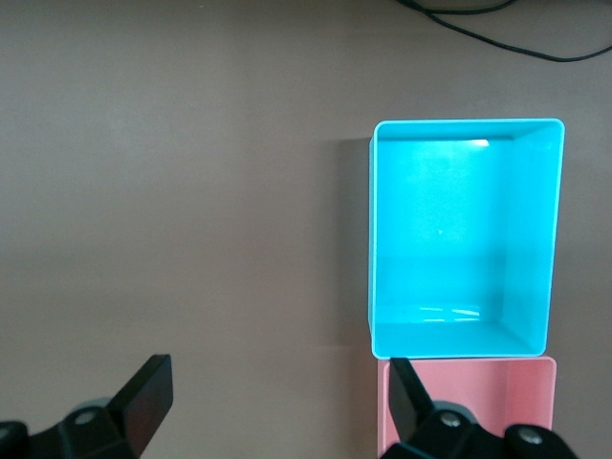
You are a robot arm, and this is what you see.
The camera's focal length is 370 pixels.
<question>the depth at the blue bin near (449, 239)? In centimetres, please. Round it. Leave out the unit.</question>
<answer>58</answer>
<question>How far does pixel (513, 211) lie from the point of view of this shot? In centimetres, please. Round it. Leave out the unit.</question>
<answer>57</answer>
<question>The pink bin near (545, 401) — depth? In centimetres, please. Round it. Leave out the unit.</question>
<answer>53</answer>
<question>What's the depth to pixel (531, 34)? In centimetres, please. Round it. Leave out the unit.</question>
<answer>54</answer>
<question>How far back from the lens is pixel (476, 76)? In centimetres, please. Round it. Leave out the unit.</question>
<answer>55</answer>
<question>depth from camera for pixel (596, 287)
In centimetres, please. Round it. Leave out the unit.</question>
<answer>59</answer>
<question>Is pixel (175, 292) nearer to the camera than pixel (541, 146), or the other way round?</question>
<answer>pixel (541, 146)</answer>
<question>How long would a straight line from the blue bin near (449, 239) to the pink bin near (545, 401) be? In centimetres, please. Round it. Leave out the unit.</question>
<answer>27</answer>
